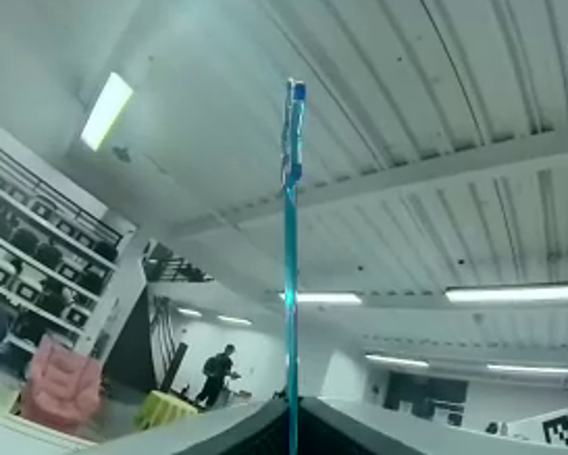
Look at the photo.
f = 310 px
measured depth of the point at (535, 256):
2.36 m.
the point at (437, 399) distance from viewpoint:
4.70 m.
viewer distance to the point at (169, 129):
2.70 m.
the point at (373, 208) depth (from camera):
2.69 m.
